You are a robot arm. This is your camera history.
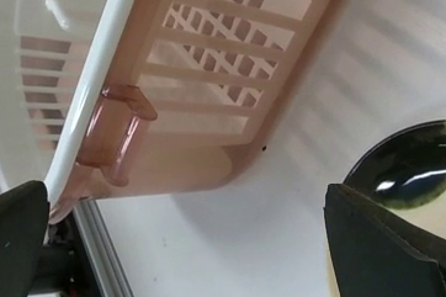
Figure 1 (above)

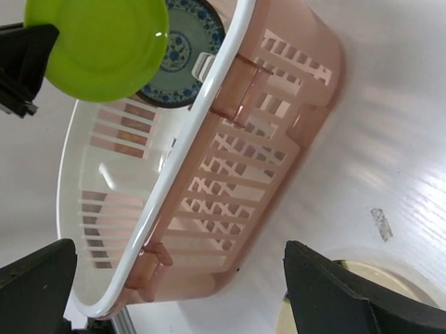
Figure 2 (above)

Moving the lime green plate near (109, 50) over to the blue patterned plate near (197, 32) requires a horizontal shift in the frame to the right.
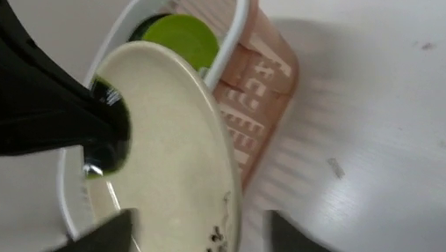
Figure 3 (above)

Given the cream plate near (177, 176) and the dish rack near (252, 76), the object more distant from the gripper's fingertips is the dish rack.
